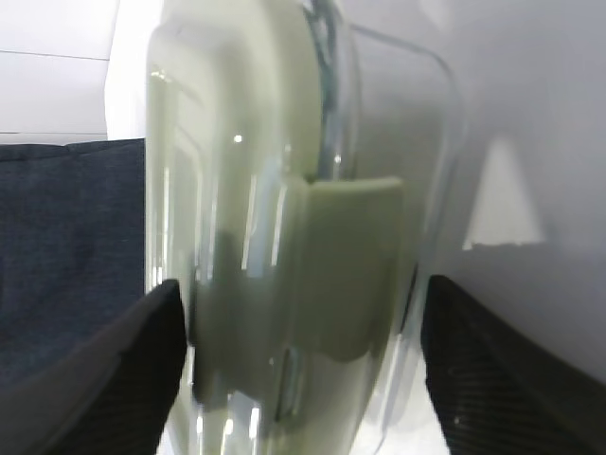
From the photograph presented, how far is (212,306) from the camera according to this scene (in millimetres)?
104

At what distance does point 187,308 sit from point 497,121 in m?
0.089

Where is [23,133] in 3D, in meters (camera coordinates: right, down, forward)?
(-0.615, -0.168, 1.023)

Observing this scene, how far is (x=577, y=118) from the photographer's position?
9.6 cm

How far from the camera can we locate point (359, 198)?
88 mm

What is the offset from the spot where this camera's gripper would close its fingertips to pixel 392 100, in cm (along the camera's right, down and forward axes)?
(2.8, -5.9, 2.1)

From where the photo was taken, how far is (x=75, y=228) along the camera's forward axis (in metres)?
0.380

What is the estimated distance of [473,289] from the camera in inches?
4.86

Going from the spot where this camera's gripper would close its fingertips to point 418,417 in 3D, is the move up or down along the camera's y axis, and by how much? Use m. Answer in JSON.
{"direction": "down", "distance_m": 0.040}

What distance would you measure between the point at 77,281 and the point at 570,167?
14.45 inches

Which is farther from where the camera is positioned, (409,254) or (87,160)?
(87,160)

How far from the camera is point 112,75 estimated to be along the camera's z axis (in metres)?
0.801

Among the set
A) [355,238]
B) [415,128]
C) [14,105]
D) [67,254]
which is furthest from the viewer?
[14,105]

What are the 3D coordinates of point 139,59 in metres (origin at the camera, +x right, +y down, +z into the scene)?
(-0.196, -0.179, 0.555)

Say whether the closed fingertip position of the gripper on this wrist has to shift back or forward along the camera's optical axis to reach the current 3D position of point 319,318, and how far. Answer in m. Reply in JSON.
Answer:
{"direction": "back", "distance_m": 0.028}

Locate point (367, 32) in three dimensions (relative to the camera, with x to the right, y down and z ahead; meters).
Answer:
(0.021, -0.058, 0.154)

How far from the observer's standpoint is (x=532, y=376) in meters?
0.075

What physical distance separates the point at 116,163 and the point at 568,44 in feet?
1.285

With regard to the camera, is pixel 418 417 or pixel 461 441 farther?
pixel 418 417

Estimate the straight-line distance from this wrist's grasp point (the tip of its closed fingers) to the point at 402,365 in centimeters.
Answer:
5.2

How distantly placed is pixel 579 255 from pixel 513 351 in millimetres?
29

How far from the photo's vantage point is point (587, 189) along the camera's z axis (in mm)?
95

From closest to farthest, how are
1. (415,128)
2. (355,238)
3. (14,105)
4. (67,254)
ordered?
(355,238) < (415,128) < (67,254) < (14,105)

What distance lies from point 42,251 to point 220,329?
1.040 feet

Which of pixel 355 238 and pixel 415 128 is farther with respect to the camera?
pixel 415 128

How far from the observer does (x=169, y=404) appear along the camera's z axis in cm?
10.9

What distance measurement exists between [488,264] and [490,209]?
0.014 meters
